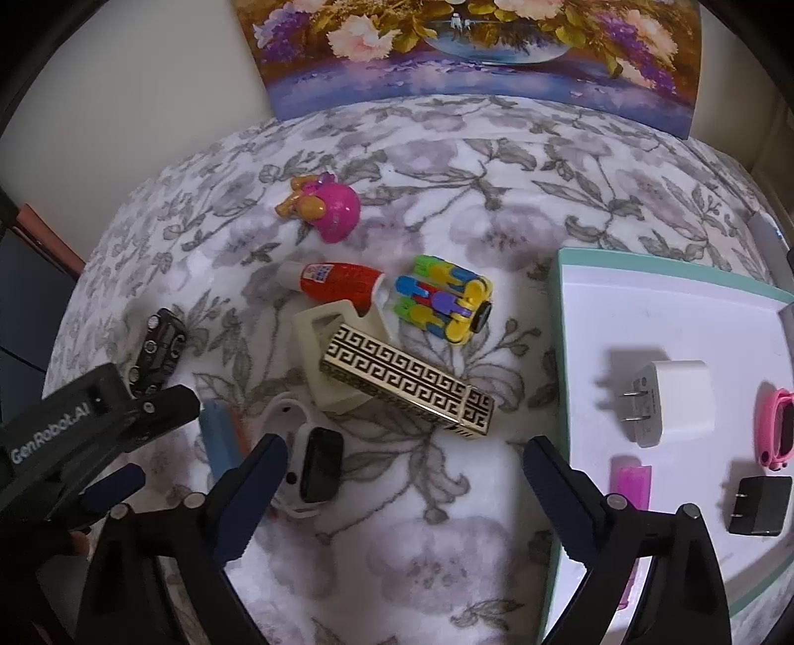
Depth comparison of the red glue bottle and the gold-and-black patterned box: the farther is the red glue bottle.
Tip to tip, the gold-and-black patterned box measures about 78 mm.
Edge to edge, the gold-and-black patterned box spans 22 mm.
Straight-line distance, the gold-and-black patterned box @ (357, 359) to the red glue bottle @ (323, 281): 67 mm.
